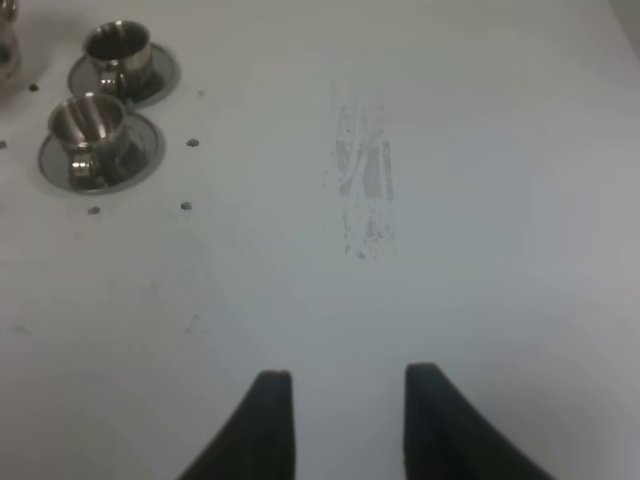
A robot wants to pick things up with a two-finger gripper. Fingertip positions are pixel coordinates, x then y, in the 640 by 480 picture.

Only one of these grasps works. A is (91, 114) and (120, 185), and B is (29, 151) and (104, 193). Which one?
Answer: A

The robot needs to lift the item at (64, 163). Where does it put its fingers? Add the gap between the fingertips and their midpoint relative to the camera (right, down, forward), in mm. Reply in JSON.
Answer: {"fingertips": [[34, 156], [142, 173]], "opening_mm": 89, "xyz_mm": [-174, -60, 460]}

